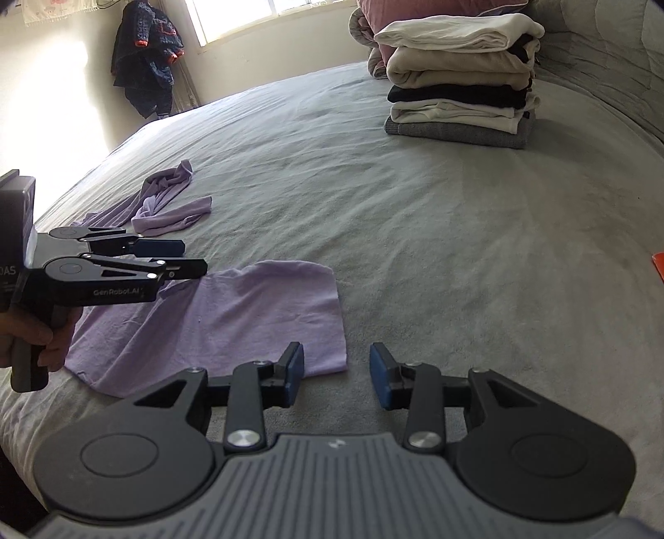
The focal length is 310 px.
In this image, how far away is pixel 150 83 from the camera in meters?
1.775

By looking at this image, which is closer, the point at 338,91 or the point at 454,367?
the point at 454,367

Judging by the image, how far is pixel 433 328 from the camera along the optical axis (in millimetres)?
163

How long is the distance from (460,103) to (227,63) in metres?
2.591

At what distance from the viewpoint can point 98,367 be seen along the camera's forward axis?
19.8 centimetres

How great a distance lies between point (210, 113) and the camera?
1060 millimetres

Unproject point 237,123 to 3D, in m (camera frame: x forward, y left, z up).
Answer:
(0.708, 0.253, 0.394)

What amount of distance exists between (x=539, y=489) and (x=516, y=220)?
220 mm

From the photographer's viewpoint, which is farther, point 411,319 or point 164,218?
point 164,218

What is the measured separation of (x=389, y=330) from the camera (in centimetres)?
17.1

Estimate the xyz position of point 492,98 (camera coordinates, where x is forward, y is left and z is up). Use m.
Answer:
(0.277, -0.180, 0.201)

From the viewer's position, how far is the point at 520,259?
17.9 centimetres

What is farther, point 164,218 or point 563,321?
point 164,218

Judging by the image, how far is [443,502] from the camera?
3.7 cm

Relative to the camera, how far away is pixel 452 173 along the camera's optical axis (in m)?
0.282

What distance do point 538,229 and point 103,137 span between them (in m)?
2.716

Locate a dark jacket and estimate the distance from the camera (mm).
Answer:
(147, 58), 1648 mm

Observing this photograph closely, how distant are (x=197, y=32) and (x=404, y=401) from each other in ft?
9.851
